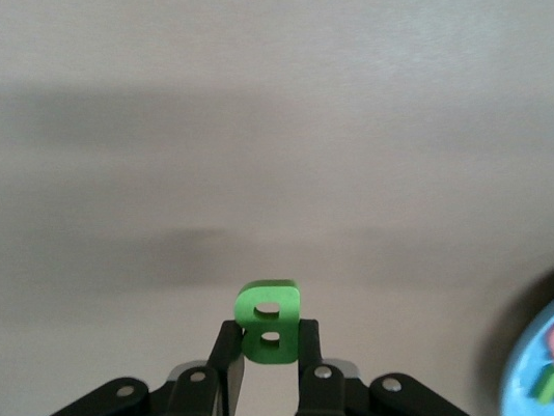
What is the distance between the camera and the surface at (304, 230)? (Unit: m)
0.250m

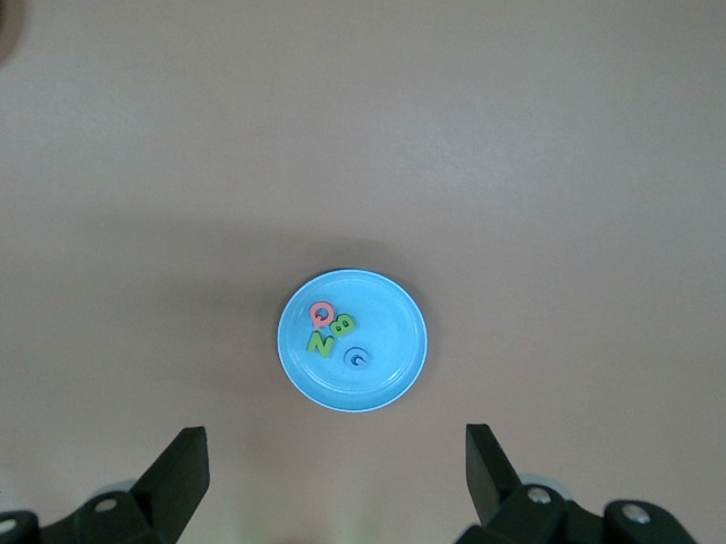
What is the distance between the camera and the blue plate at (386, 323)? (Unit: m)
0.591m

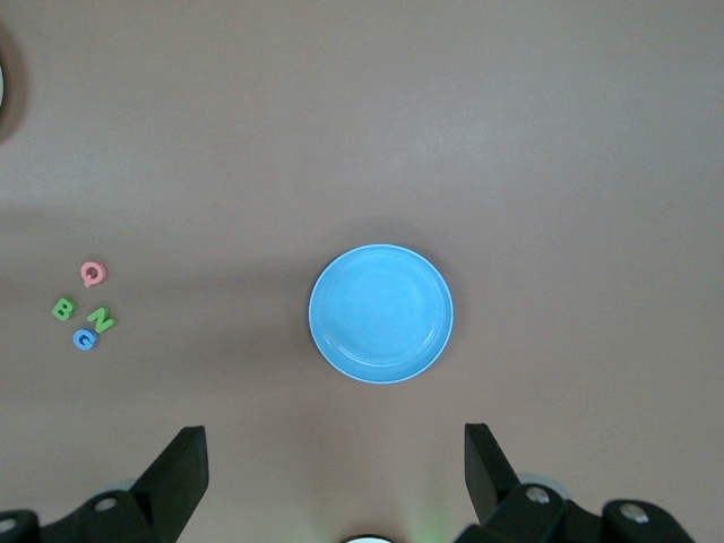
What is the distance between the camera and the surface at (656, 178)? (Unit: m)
0.575m

